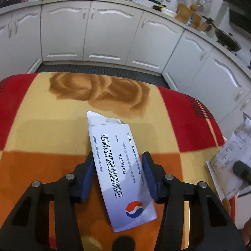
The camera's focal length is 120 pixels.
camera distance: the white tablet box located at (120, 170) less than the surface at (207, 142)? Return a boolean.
true
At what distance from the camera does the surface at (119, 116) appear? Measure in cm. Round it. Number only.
17
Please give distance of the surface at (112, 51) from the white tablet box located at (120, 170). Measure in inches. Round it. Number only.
48
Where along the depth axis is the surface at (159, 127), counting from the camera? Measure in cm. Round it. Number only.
18
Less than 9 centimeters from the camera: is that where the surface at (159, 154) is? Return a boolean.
false
